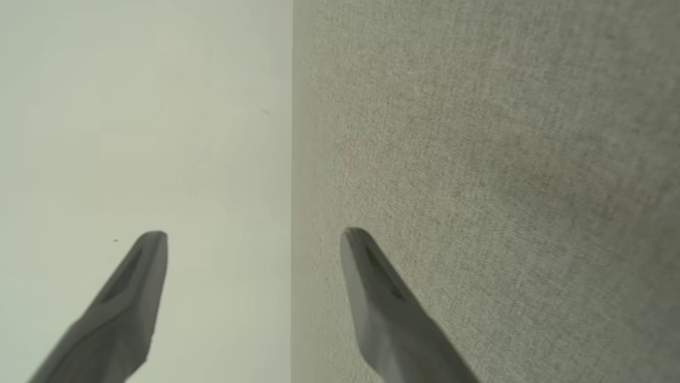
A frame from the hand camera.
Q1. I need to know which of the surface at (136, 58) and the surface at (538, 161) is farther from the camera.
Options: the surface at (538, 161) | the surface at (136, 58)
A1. the surface at (136, 58)

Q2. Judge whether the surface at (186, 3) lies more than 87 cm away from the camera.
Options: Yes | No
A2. No

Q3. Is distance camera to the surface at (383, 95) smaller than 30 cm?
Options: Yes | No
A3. Yes

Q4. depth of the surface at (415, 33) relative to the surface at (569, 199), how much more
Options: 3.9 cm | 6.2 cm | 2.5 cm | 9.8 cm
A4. 6.2 cm

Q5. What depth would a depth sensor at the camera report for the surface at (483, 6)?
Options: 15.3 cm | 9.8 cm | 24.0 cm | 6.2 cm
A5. 15.3 cm

